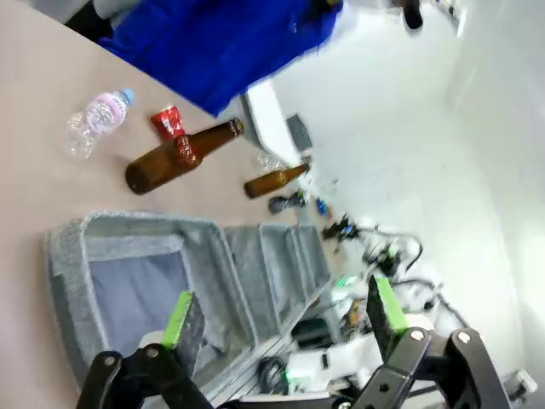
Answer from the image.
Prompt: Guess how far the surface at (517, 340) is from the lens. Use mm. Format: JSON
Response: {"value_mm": 2606}

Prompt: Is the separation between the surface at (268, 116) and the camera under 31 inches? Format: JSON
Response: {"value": false}

